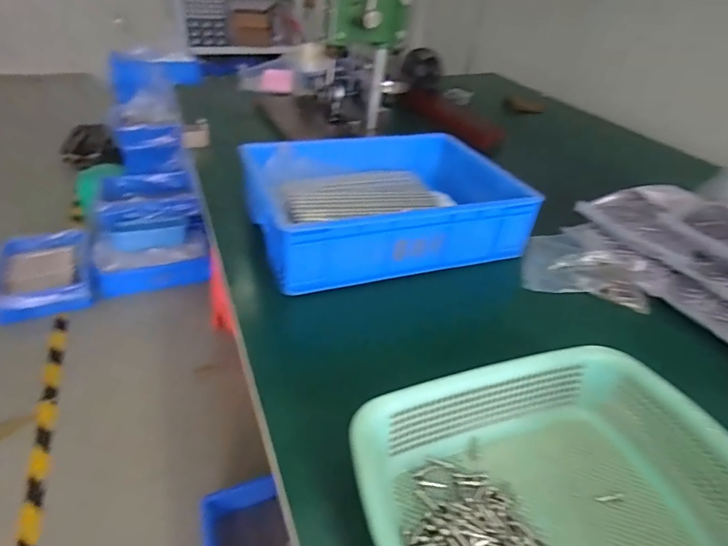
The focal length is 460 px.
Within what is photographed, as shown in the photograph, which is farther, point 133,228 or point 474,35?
point 474,35

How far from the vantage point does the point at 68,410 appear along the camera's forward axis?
1.548m

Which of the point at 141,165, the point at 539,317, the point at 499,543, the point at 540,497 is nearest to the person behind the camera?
the point at 499,543

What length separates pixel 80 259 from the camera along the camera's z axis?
1665mm

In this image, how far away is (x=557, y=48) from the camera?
2180mm

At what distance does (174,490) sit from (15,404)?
24.90 inches

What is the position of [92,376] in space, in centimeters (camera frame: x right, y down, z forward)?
(-95.6, 36.4, 161.4)

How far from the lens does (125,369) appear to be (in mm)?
1719

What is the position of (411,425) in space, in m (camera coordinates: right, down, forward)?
(0.043, 0.138, 0.415)

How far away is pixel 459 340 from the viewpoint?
0.780 meters

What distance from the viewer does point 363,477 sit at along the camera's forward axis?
1.098 ft

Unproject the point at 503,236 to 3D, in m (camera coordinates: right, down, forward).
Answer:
(0.214, -0.057, 0.706)

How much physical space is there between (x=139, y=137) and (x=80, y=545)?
1.490 meters

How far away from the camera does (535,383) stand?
449 mm

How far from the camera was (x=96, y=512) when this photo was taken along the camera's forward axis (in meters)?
1.028

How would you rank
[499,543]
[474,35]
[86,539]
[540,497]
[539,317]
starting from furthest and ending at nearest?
[474,35], [86,539], [539,317], [540,497], [499,543]

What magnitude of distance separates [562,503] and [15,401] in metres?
1.509

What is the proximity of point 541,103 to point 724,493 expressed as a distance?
1084mm

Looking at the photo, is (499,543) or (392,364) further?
(392,364)

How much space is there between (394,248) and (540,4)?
2055mm

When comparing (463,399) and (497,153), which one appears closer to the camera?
(463,399)

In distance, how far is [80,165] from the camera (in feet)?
7.504

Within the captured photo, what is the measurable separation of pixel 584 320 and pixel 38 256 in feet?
5.691
